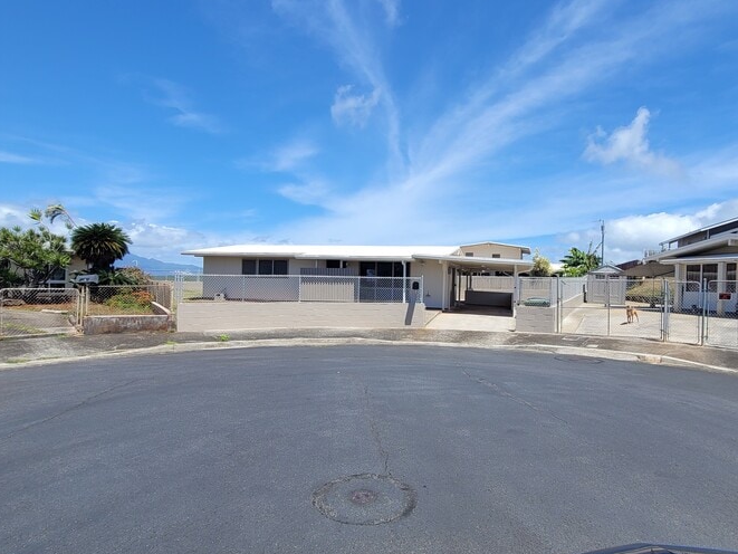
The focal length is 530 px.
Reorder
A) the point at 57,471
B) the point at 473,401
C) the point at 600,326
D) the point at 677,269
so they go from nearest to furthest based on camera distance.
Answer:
the point at 57,471, the point at 473,401, the point at 600,326, the point at 677,269

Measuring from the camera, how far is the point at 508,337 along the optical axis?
16956 mm

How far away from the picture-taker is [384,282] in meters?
20.8

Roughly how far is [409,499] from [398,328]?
14.9 m

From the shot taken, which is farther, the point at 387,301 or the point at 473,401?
the point at 387,301

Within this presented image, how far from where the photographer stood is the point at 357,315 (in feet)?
63.9

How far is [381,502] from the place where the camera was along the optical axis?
14.0 feet

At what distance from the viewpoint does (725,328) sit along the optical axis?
16919 millimetres

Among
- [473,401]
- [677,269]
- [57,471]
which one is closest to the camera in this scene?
[57,471]

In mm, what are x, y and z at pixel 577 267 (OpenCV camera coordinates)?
(22118, -976, 53810)

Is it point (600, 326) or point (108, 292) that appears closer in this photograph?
point (600, 326)

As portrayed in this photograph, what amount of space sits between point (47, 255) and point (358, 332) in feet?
62.9

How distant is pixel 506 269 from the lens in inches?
1265

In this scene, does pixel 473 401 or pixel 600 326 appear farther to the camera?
pixel 600 326

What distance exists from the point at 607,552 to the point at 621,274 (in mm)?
35981

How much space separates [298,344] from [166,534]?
12.4 m

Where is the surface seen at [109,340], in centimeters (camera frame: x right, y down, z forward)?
(-741, 184, 1584)

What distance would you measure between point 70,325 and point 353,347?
9.79 metres

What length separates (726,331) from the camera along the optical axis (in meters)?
16.4

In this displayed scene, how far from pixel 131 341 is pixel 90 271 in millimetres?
16356

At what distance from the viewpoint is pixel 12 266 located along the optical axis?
95.4 ft

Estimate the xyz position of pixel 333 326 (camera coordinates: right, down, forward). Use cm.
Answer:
(-126, 183, 1936)

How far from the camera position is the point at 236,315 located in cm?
1908
